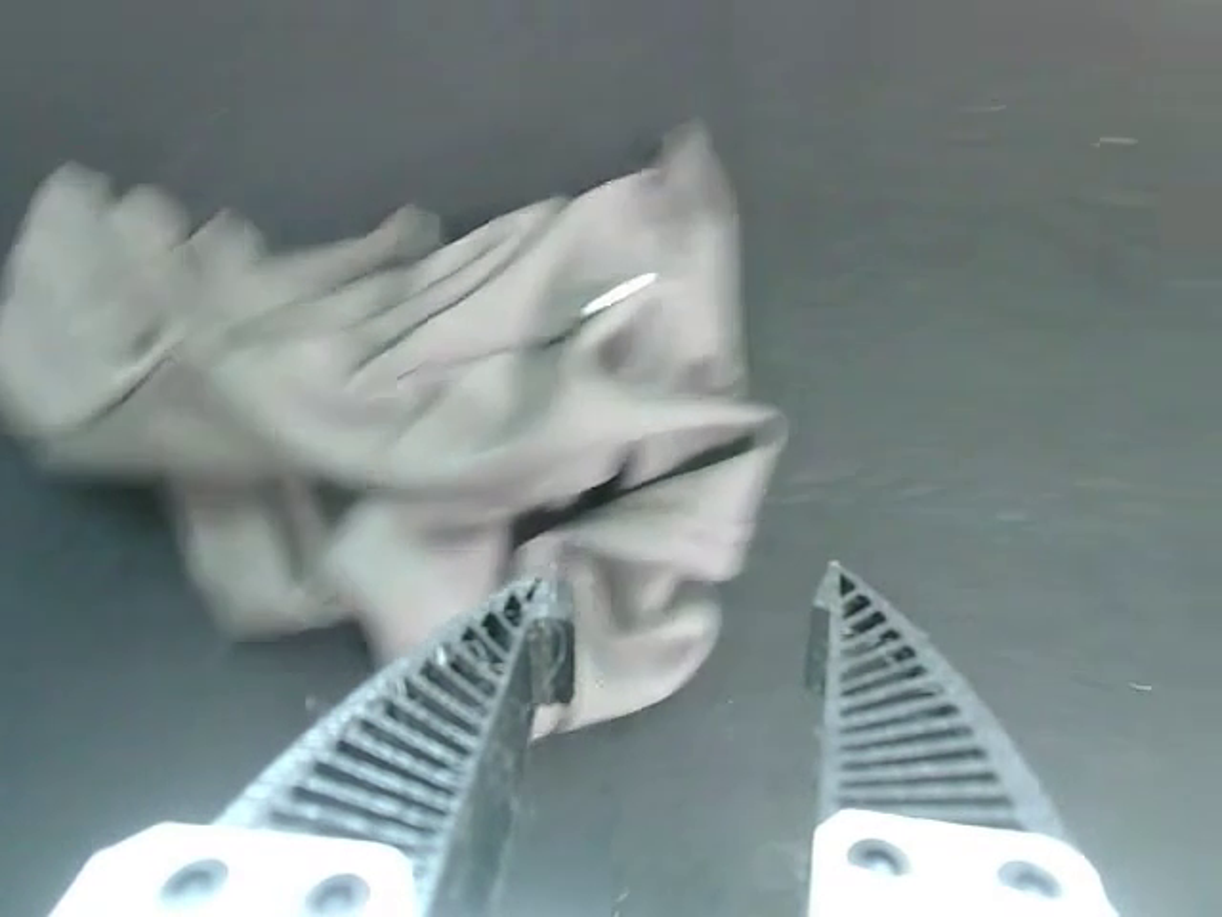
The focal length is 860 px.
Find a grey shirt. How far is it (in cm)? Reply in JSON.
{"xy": [442, 402], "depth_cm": 25.3}
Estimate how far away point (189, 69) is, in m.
0.319
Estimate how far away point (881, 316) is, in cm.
31.5
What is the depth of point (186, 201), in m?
0.305
